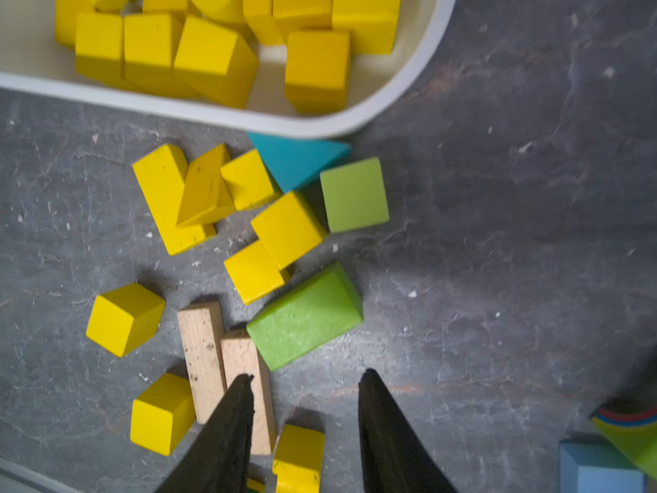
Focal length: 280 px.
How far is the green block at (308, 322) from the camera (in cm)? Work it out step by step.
Physical span ≈ 3.2 cm
Opposite edges: (290, 291), (321, 344)
Apparent span = sqrt((321 - 290)^2 + (344 - 291)^2) = 61 px
Depth = focal length * physical span / apparent span = 280 * 3.2 / 61 = 14.7 cm
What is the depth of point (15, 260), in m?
0.226
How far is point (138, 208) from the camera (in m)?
0.198
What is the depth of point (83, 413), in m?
0.228
